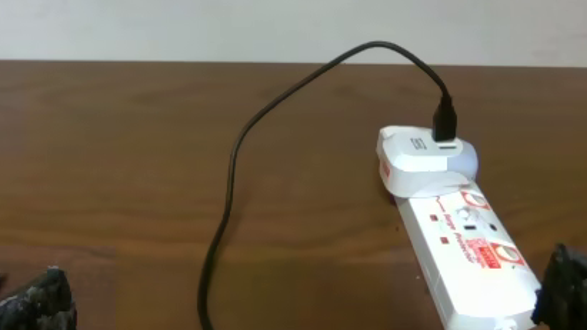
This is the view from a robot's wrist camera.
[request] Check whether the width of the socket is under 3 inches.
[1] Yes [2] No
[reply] [1]
